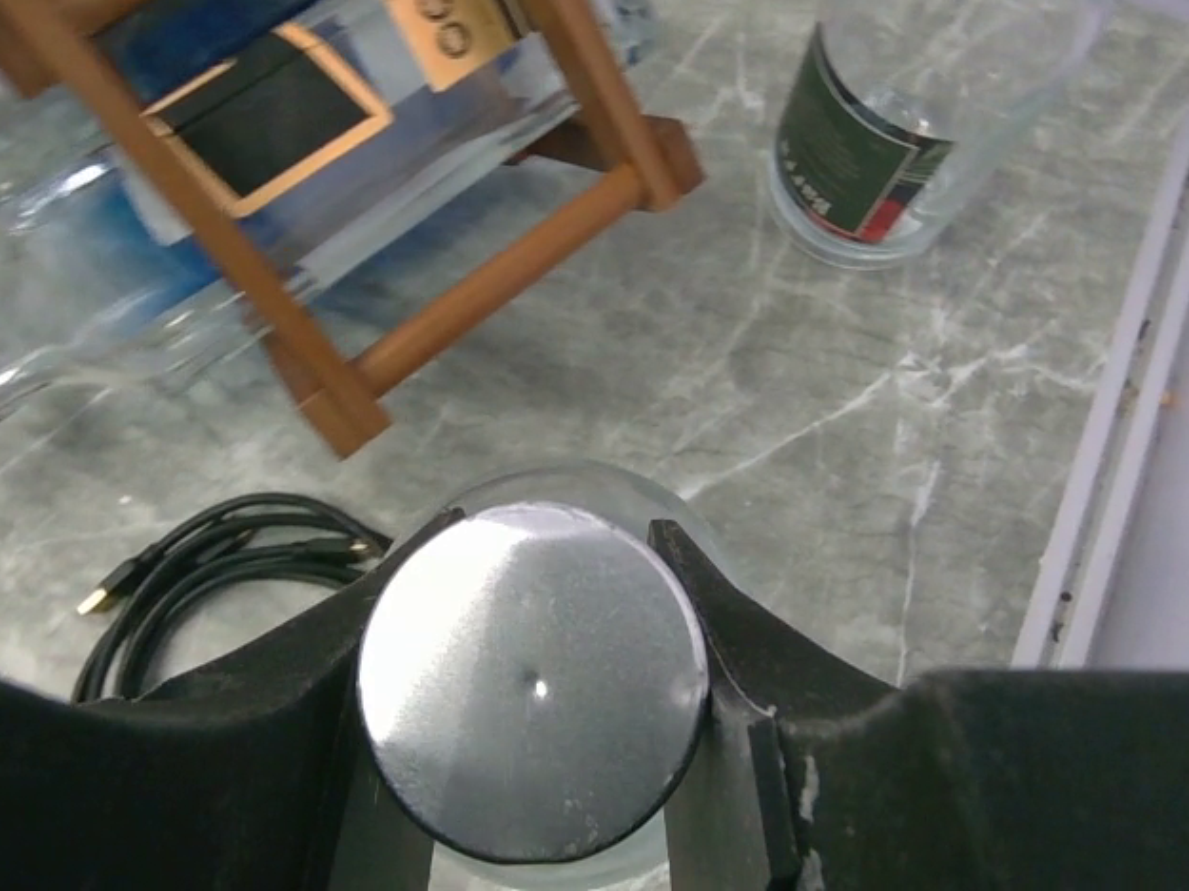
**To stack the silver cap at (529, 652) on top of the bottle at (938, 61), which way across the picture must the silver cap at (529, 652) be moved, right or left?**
Right

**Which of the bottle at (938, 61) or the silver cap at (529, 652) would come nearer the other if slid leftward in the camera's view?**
The bottle

